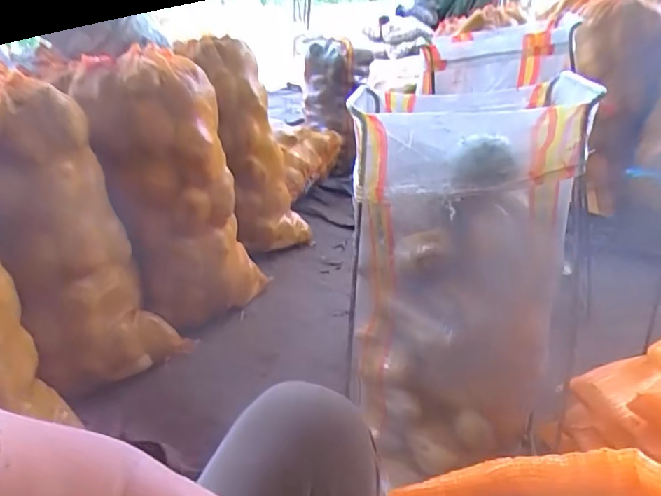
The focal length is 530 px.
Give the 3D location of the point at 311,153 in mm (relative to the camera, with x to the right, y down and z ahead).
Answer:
(-75, -379, 2146)

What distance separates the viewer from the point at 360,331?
0.781m

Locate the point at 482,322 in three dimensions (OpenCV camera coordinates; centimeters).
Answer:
(19.3, 9.5, 68.0)

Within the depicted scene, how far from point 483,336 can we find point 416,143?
266 mm

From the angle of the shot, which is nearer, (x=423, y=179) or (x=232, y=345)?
(x=423, y=179)

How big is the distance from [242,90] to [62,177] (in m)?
0.769

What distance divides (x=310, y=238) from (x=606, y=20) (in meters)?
1.276

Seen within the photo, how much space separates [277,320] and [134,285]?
0.405 metres

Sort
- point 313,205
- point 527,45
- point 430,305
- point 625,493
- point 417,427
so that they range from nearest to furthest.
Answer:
point 625,493
point 430,305
point 417,427
point 527,45
point 313,205

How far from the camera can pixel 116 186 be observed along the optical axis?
1216 mm

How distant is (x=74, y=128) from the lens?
1031mm

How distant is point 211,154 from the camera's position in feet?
4.162

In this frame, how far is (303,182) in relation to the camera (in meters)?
2.110

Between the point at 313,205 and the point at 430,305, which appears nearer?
the point at 430,305

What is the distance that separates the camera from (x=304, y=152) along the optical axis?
2.118 meters

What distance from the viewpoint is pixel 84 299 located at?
1054mm

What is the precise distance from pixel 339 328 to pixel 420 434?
622 mm

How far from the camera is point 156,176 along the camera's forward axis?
1224mm

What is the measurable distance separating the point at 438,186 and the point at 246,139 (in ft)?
4.042

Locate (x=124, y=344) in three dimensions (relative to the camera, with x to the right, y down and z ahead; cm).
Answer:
(-42.1, 19.7, 109.2)

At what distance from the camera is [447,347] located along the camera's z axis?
0.706m

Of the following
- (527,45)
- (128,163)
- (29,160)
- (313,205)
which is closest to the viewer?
(29,160)

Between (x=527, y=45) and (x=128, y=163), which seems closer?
(x=527, y=45)
